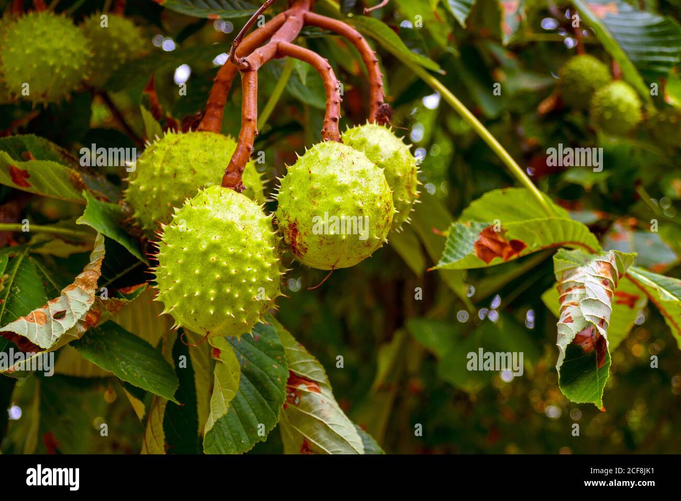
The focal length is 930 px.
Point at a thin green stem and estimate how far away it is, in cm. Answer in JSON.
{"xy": [482, 134], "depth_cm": 45.9}
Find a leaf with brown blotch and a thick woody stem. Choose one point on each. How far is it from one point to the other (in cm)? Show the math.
Leaf with brown blotch: at (586, 319), depth ~ 37.5 cm
Thick woody stem: at (231, 72), depth ~ 41.2 cm
Difference in the image plane ~ 18.2 cm
Depth difference = 41.2 - 37.5 = 3.7 cm
Total distance = sqrt(difference in the image plane**2 + depth difference**2) = sqrt(18.2**2 + 3.7**2) = 18.6 cm
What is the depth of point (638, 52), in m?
0.507
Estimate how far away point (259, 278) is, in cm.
35.3
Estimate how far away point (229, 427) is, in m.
0.394
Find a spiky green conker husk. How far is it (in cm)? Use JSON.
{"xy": [218, 264], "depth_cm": 34.7}
